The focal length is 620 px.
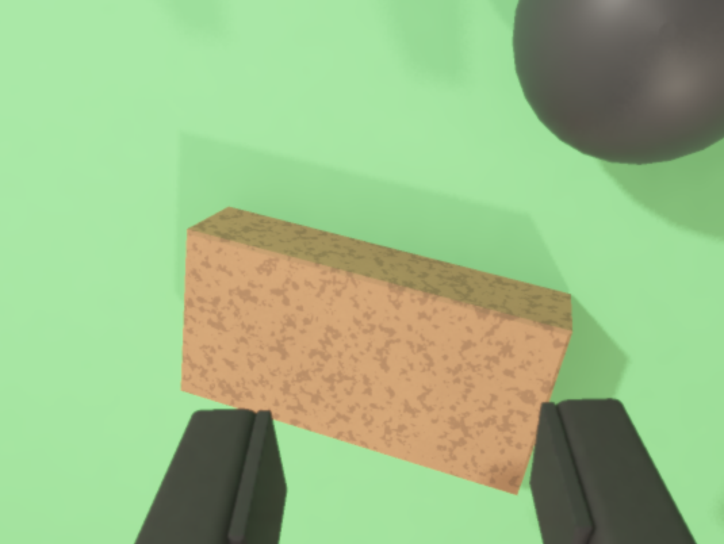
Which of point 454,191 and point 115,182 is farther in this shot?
point 115,182

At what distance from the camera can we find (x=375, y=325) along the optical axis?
13.3 centimetres

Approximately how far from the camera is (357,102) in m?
0.138

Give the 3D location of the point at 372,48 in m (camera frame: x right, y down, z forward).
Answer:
(0.002, -0.048, 0.133)

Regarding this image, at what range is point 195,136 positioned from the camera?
0.153m

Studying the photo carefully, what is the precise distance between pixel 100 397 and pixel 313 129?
0.112 m

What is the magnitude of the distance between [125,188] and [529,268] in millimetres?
105

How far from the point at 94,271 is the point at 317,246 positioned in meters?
0.075

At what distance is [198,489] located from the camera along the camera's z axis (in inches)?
2.89

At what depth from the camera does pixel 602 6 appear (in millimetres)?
83

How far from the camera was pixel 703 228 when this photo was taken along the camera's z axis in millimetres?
127

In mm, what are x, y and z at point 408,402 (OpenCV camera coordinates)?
(10, 29, 138)

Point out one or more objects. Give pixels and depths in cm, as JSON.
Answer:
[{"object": "box", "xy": [371, 344], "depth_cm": 13.5}, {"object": "ball", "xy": [654, 46], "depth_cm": 8.1}]

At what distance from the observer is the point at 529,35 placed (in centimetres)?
9.4

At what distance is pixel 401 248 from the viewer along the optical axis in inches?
5.82

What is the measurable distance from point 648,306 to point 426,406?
0.055 meters
